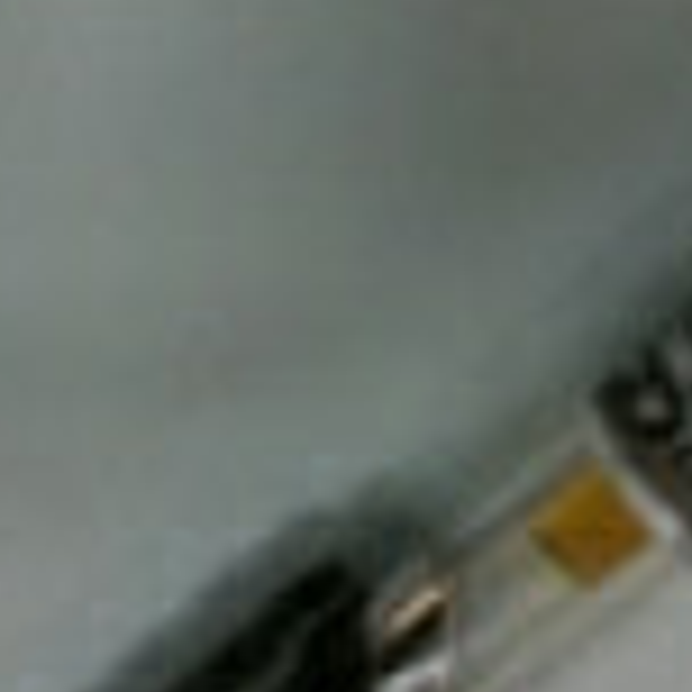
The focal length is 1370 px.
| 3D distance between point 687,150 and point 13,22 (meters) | 0.04 |
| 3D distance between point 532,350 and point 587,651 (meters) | 0.02 |
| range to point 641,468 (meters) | 0.07 |
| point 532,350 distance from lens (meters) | 0.08 |
